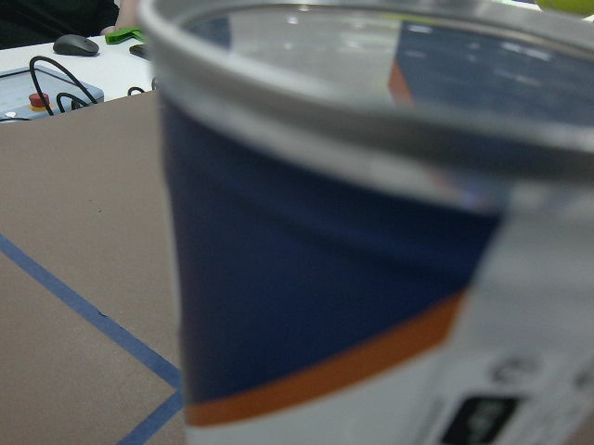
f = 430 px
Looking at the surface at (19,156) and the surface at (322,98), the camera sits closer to the surface at (322,98).
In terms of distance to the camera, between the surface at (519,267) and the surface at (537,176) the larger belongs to the surface at (537,176).
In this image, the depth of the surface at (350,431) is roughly 11.9 centimeters.
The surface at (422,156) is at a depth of 15.3 centimeters.
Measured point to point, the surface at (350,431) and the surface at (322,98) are 11.4 centimeters apart.
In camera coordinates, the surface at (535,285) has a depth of 13.6 centimeters.
